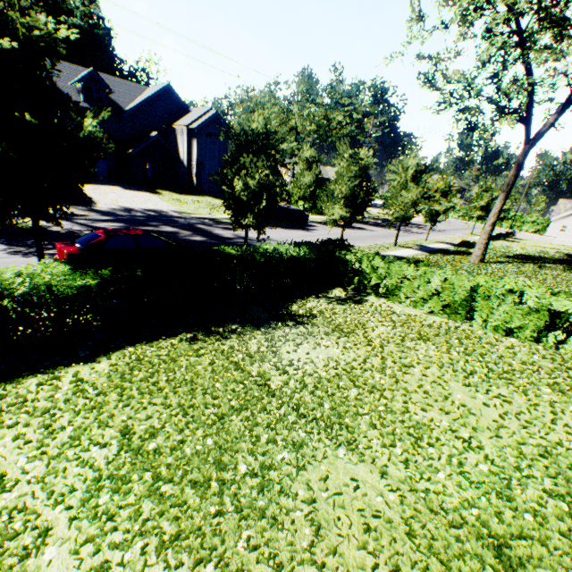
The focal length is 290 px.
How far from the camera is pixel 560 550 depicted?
2764 mm

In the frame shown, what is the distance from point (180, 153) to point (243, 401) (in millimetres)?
35402

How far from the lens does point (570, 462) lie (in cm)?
361

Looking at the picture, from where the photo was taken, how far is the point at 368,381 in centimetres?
560

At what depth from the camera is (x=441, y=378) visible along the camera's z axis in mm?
5926

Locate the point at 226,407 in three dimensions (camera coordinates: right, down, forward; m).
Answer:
(-0.97, 1.97, 4.65)

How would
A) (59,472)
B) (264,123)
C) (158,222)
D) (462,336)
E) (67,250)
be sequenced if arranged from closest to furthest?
1. (59,472)
2. (462,336)
3. (67,250)
4. (264,123)
5. (158,222)

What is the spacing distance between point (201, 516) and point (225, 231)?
19087 mm

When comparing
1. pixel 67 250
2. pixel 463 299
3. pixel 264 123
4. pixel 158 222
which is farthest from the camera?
pixel 158 222

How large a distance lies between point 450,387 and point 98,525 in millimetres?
5844

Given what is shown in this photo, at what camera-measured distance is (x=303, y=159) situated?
29.3 metres

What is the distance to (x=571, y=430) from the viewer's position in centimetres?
441

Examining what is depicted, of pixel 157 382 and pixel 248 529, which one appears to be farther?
pixel 157 382

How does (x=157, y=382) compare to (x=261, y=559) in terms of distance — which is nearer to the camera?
(x=261, y=559)

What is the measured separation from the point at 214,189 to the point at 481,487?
36.4 meters

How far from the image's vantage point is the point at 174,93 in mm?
33500

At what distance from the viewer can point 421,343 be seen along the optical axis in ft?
24.6

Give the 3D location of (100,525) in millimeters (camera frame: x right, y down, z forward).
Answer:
(-1952, 2516, 3010)

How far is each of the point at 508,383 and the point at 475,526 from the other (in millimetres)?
3964

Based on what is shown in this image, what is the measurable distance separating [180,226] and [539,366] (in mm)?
19802

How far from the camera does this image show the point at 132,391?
16.5ft

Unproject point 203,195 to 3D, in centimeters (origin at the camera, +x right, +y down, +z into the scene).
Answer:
(-986, -1081, 3409)
